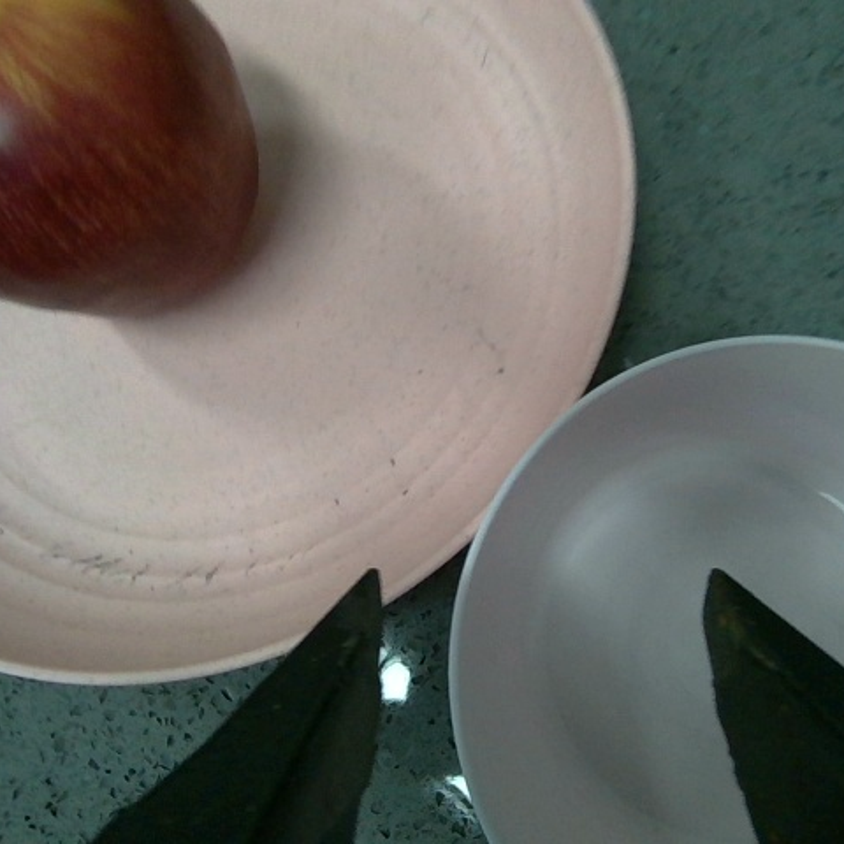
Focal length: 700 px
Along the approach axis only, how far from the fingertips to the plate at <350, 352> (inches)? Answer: 3.6in ahead.
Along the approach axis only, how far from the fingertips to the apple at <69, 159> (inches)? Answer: 2.2in ahead.
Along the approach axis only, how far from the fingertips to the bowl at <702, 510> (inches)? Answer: 2.2in ahead.
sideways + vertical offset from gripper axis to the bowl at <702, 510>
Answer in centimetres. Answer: Go 4.5cm to the right and 2.9cm down.
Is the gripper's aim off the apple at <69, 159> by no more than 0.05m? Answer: nope
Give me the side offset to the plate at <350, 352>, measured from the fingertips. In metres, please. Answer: 0.040m to the left.
